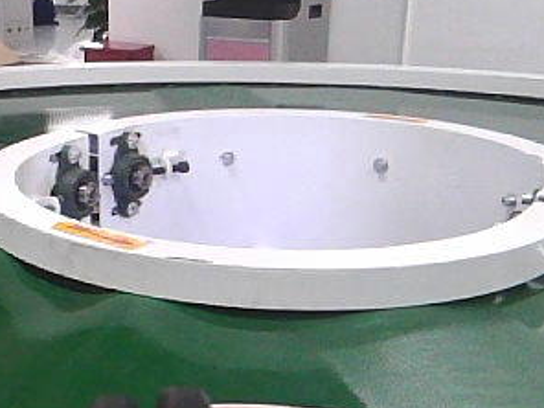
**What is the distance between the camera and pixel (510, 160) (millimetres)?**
1026 millimetres

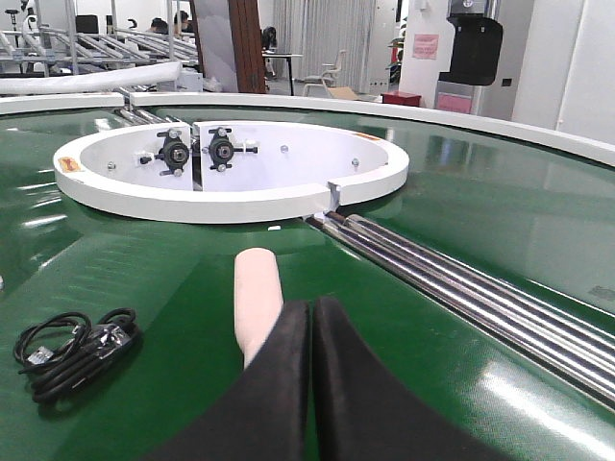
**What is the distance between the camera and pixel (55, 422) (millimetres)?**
315 millimetres

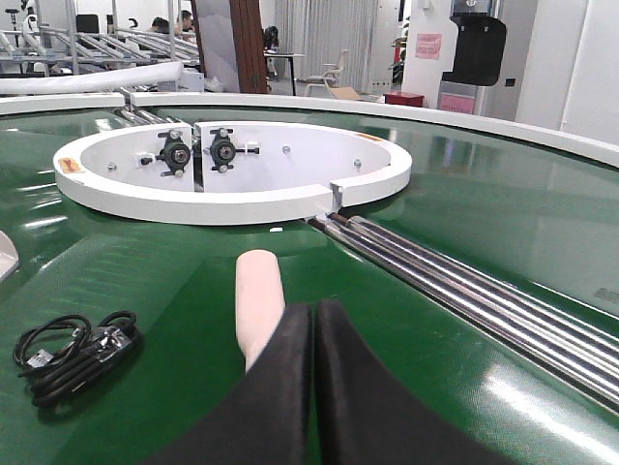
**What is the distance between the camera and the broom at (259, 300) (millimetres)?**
363 millimetres

